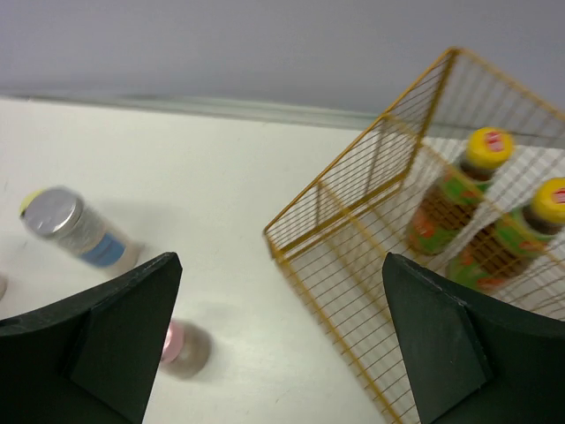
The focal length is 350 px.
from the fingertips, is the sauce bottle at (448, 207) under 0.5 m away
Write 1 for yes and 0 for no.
1
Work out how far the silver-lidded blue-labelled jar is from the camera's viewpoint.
0.358 m.
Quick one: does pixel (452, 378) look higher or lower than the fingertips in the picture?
Lower.
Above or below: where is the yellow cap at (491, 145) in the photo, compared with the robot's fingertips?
Above.
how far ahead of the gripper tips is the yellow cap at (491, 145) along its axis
0.126 m.
